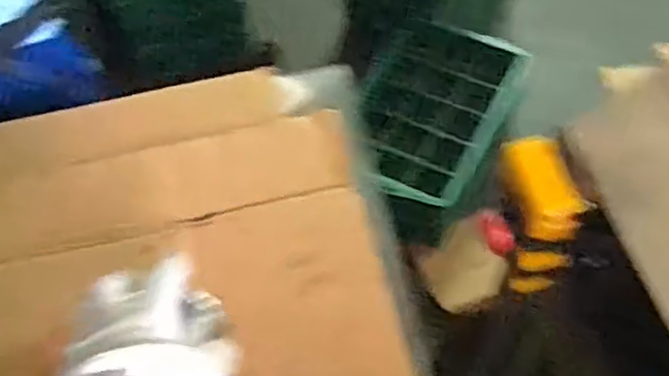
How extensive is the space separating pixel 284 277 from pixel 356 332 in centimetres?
8.8

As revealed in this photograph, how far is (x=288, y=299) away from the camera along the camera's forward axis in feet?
2.043

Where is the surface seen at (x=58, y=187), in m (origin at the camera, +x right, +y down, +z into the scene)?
(-0.293, -0.001, 0.732)

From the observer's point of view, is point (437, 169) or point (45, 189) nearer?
point (45, 189)

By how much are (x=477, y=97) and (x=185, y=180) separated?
3.334 ft

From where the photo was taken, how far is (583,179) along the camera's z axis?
54.6 cm

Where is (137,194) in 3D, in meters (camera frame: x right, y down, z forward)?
(-0.210, 0.007, 0.736)

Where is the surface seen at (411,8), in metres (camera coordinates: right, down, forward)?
(0.184, -0.428, 1.650)

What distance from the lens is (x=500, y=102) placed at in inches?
62.85

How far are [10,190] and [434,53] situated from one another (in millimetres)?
1144

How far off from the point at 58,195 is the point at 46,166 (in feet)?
0.128

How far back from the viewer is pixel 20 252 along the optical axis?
2.263ft

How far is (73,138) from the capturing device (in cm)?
75.7

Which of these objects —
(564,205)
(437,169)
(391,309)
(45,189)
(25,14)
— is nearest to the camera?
(564,205)

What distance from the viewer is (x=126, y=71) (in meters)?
1.663

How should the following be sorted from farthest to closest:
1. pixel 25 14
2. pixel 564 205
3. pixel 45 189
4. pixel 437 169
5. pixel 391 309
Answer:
1. pixel 437 169
2. pixel 25 14
3. pixel 45 189
4. pixel 391 309
5. pixel 564 205

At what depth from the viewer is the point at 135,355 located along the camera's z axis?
464 millimetres

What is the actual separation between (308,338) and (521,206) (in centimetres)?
21.3

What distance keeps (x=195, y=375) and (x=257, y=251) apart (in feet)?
0.653

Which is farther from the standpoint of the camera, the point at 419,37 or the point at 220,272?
the point at 419,37

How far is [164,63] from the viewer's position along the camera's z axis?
5.518 ft

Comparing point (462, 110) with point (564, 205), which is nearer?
point (564, 205)

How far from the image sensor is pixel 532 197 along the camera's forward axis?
550mm
